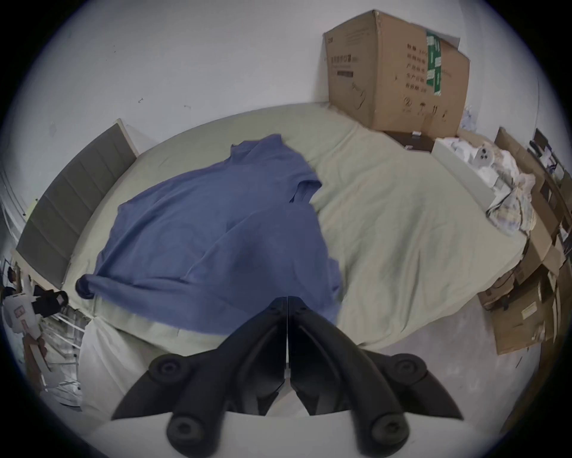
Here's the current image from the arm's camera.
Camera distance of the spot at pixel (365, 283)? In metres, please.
0.201 m.

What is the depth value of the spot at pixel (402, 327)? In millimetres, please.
158 mm.

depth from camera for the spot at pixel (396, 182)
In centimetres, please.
31.7 cm.

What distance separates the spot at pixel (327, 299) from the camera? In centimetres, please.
19.4 cm.

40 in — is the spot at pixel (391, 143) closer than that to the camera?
Yes.

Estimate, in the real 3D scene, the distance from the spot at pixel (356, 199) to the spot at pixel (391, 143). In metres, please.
0.346 m.

